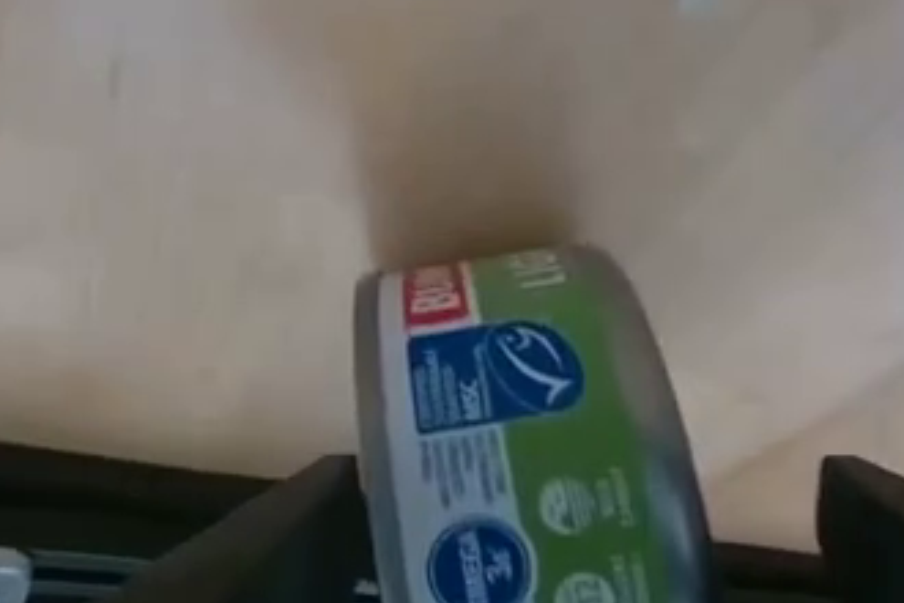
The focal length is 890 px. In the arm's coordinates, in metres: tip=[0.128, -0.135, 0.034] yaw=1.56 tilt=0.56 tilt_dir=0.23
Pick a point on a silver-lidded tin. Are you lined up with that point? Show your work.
Silver-lidded tin: pixel (538, 513)
Spot straight below the gripper: (589, 492)
Gap right in the picture ≈ -0.008 m
Gap up in the picture ≈ 0.013 m (as if seen from straight overhead; perspective puts the point's pixel below the landing spot)
Picture right, in the arm's axes = (cos(yaw), sin(yaw)) = (cos(1.56), sin(1.56)) = (0.011, 1.000)
Picture up, in the arm's axes = (-sin(yaw), cos(yaw)) = (-1.000, 0.011)
Move = gap right × picture right + gap up × picture up = -0.008 × (0.011, 1.000) + 0.013 × (-1.000, 0.011) = (-0.013, -0.008) m
Goal = tip + move = (0.128, -0.135) + (-0.013, -0.008) = (0.115, -0.143) m
Length of the move = √((-0.013)² + (-0.008)²) = 0.015 m
Lined up (within 0.02 m)? 0.015 < 0.02, so yes
